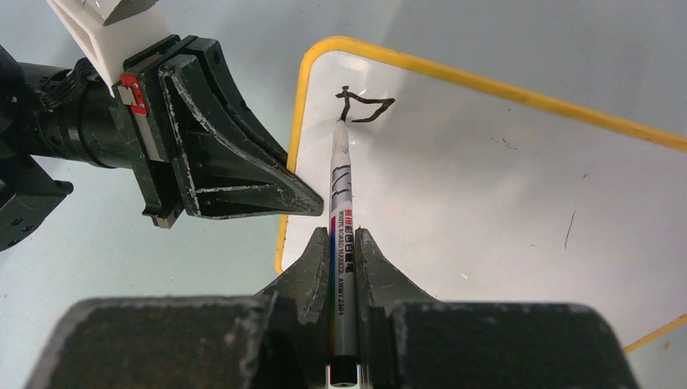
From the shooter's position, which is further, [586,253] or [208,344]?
[586,253]

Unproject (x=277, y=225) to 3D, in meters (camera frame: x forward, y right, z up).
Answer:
(0.328, -0.064, -0.028)

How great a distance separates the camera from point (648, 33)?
0.353 meters

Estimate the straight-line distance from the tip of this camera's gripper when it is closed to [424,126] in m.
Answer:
0.075

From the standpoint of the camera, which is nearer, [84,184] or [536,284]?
[536,284]

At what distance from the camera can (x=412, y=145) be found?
19.2 cm

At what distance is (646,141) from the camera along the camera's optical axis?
16.2cm

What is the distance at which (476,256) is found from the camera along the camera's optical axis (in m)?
0.239

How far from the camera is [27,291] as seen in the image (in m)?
0.315

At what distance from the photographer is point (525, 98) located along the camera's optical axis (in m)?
0.162

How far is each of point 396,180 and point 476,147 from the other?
0.163 ft

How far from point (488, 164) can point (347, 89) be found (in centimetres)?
8.6

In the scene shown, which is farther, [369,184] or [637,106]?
[637,106]

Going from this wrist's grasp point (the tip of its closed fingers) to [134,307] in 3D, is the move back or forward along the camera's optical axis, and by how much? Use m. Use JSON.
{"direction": "back", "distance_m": 0.115}

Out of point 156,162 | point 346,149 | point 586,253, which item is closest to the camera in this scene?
point 346,149

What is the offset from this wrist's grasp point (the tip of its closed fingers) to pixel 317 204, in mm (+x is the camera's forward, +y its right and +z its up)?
(77, -18, 12)

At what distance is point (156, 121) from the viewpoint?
0.171 m

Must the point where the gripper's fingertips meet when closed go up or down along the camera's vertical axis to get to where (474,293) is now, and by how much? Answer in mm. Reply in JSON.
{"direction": "down", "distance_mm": 57}

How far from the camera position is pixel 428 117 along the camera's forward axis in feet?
0.586

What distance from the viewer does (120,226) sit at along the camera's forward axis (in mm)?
324

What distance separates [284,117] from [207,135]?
0.150 m

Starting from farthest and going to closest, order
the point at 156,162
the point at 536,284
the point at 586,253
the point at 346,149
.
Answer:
the point at 536,284 → the point at 586,253 → the point at 156,162 → the point at 346,149

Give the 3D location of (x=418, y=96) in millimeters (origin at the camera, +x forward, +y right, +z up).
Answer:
(172, 36, 50)

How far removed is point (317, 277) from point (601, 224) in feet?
0.618

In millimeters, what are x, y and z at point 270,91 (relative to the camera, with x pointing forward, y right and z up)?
(340, -73, 103)

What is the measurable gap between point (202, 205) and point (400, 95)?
5.39 inches

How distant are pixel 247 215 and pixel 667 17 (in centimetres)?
46.1
